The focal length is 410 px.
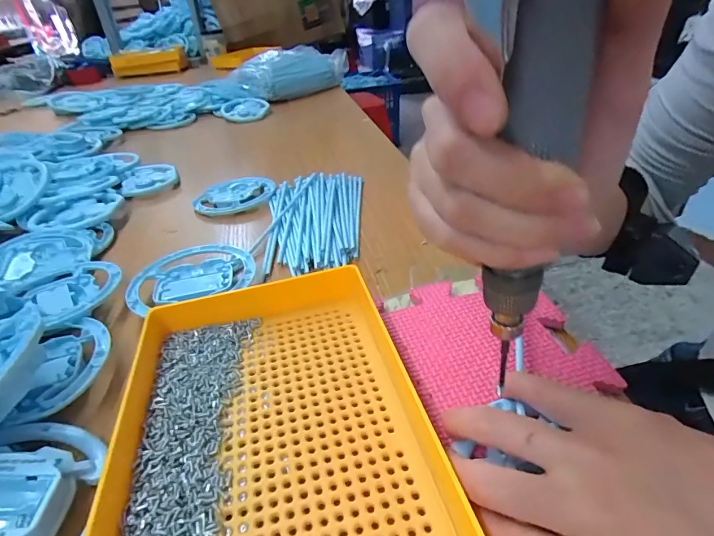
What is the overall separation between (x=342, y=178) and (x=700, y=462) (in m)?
0.45

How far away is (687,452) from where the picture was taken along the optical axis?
14.4 centimetres

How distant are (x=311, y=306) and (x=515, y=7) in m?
0.23

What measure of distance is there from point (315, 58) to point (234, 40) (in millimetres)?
724

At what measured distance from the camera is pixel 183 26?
1.72m

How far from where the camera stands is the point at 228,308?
0.934 feet

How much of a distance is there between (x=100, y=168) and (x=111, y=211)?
0.15 metres

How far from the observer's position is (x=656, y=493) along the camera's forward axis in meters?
0.14

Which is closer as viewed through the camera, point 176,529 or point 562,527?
point 562,527

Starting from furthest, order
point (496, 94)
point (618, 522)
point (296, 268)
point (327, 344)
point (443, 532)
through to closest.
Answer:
point (296, 268) > point (327, 344) > point (443, 532) > point (618, 522) > point (496, 94)

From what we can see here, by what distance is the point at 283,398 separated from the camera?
0.769 feet

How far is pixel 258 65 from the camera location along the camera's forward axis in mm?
1029

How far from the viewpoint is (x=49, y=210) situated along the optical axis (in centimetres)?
48.4

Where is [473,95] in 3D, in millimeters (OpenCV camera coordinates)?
(32, -47, 115)

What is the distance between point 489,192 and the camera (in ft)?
0.43

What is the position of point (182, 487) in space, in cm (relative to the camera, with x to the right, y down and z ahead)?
(-8.3, 10.5, 18.8)

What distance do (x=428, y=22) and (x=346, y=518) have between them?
19.3cm

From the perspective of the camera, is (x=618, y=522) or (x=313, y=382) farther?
(x=313, y=382)

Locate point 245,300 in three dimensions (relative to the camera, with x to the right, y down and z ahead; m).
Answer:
(-0.080, 0.024, 0.285)

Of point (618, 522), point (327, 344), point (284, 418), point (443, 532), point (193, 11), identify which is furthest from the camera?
point (193, 11)

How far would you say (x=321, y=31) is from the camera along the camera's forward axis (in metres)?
1.92

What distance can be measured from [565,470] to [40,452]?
254 mm

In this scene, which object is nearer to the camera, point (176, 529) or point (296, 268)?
point (176, 529)
